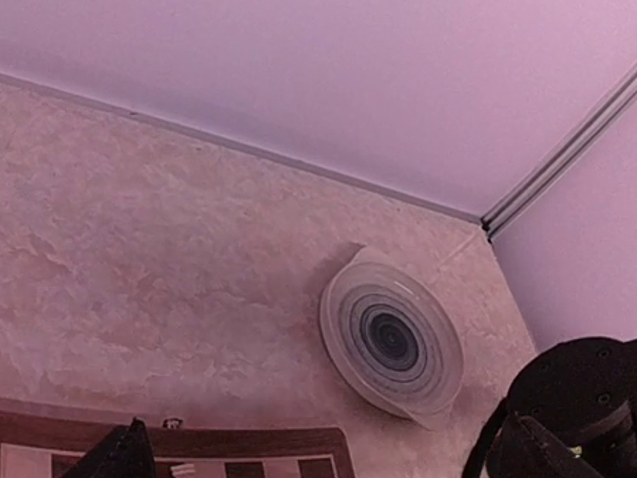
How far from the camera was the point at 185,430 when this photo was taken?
0.34m

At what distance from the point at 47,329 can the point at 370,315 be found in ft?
1.08

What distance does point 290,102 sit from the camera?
2.025 ft

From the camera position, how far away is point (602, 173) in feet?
2.39

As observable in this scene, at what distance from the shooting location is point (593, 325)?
69.6 cm

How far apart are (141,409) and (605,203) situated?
72.4cm

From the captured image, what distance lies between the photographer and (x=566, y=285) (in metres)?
0.75

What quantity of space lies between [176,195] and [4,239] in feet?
0.62

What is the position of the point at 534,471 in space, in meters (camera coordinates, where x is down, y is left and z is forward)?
(0.043, -0.039, 0.079)

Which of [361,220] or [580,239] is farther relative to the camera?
[580,239]

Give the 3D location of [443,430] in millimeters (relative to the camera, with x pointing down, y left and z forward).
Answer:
(207, -133, 502)

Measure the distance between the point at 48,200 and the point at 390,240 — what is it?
42.8 centimetres

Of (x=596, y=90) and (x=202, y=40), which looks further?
(x=596, y=90)

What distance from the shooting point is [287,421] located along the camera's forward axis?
1.357ft

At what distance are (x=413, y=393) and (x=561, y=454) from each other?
44.5 centimetres

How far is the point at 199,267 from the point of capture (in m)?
0.47

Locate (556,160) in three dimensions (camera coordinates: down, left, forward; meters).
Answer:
(-0.128, -0.408, 0.785)

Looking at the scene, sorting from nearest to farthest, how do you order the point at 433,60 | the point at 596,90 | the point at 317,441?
the point at 317,441, the point at 433,60, the point at 596,90

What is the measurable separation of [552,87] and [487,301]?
1.103 ft

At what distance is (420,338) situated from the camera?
558 mm

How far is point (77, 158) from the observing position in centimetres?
46.0

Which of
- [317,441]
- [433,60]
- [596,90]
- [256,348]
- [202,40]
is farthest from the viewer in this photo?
[596,90]

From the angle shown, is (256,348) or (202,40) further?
(202,40)
